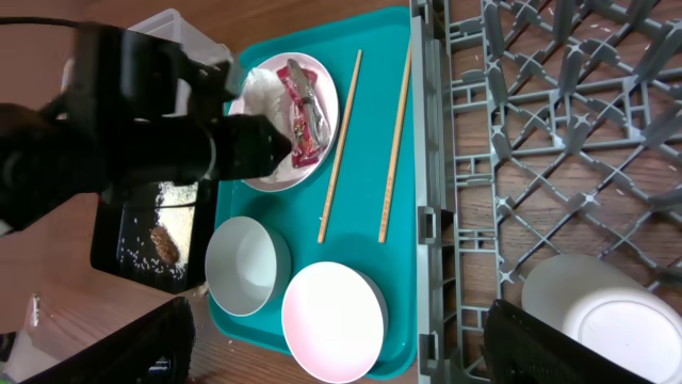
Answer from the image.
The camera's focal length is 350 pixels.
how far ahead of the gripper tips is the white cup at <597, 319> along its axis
About 6.7 centimetres.
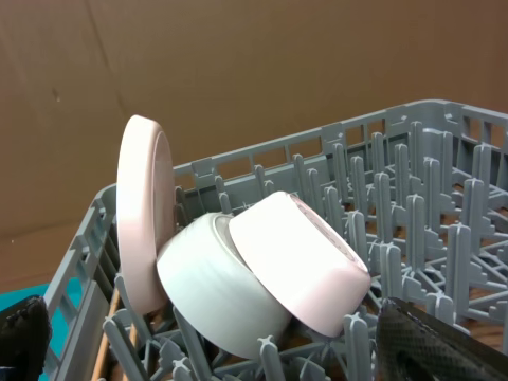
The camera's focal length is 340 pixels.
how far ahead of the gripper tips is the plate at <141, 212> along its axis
About 14.0 centimetres.
